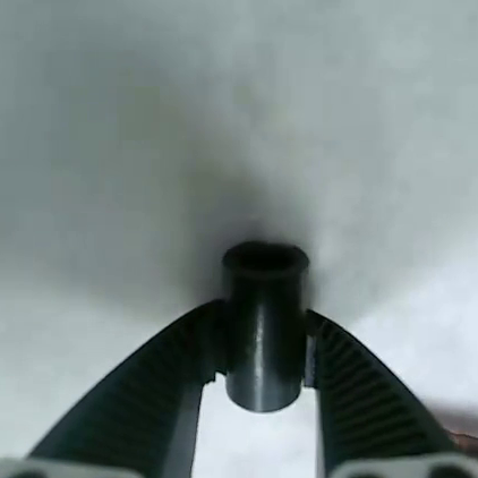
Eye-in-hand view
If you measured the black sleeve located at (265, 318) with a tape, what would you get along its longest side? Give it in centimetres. 4.0
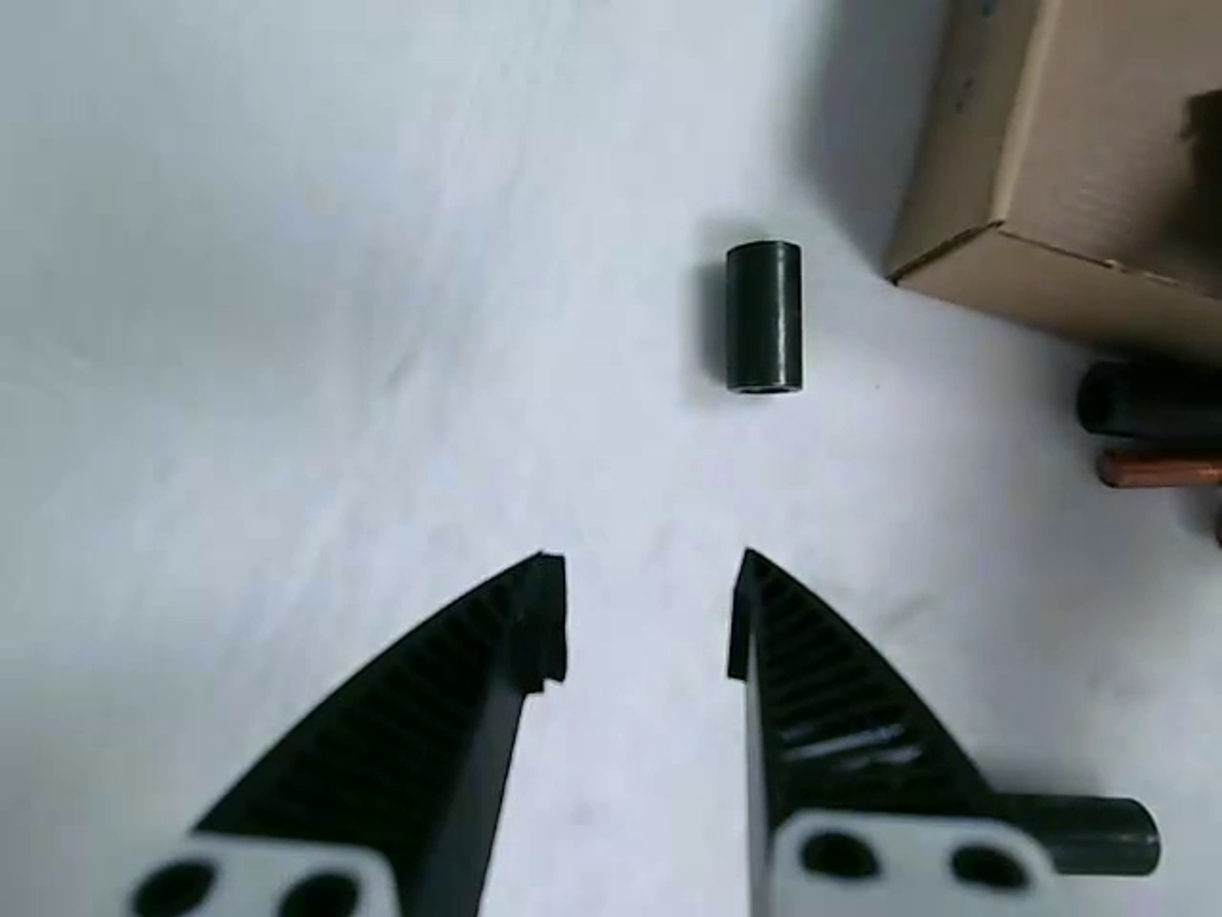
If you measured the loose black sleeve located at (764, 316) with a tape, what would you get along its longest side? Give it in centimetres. 3.7
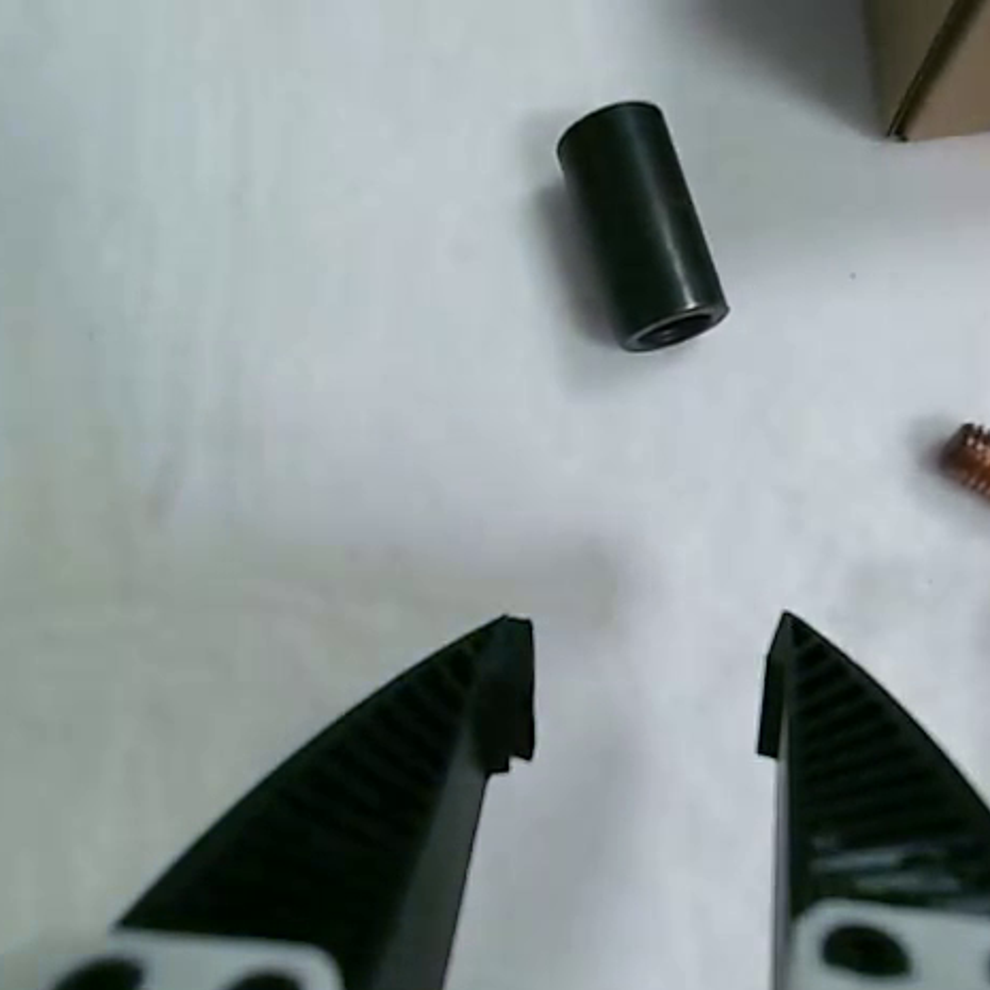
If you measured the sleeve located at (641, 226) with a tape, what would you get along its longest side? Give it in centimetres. 3.9
